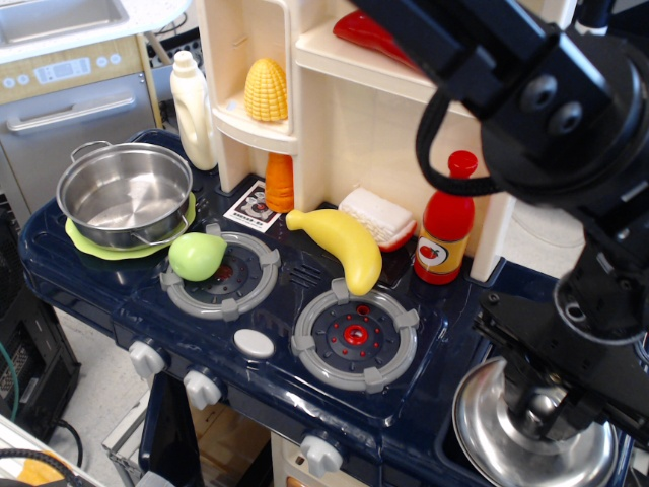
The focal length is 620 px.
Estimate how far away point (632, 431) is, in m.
0.305
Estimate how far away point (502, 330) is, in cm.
33.6
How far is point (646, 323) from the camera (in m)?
0.246
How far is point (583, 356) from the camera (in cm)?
28.6
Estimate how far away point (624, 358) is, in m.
0.303
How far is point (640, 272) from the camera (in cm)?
24.0
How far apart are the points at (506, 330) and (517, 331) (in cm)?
2.1
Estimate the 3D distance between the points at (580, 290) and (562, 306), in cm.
1.1
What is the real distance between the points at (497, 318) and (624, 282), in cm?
9.2
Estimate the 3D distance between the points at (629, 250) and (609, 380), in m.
0.118
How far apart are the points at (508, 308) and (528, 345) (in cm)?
2.2
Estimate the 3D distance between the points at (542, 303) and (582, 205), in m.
0.175
